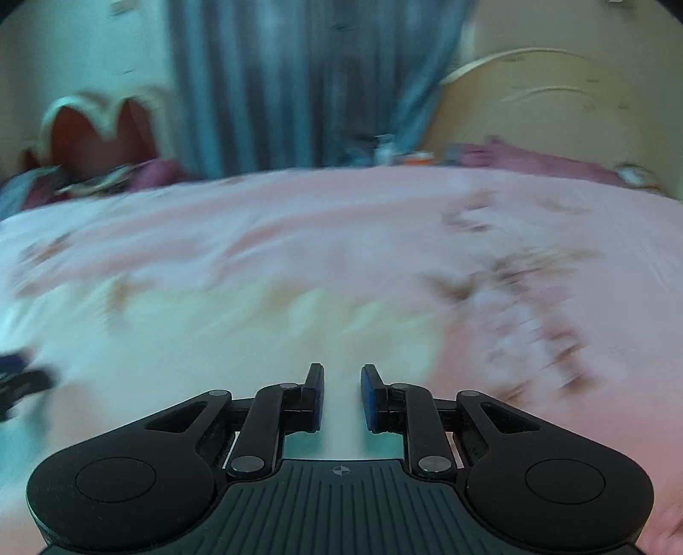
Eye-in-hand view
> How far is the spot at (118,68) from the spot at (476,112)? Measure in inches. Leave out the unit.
72.4
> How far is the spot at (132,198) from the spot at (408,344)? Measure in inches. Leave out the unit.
18.4
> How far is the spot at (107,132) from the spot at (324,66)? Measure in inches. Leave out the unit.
48.9
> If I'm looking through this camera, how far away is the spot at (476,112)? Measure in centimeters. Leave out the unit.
119.7
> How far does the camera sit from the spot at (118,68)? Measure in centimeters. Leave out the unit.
102.9
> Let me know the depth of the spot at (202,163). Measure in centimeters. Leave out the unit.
138.9
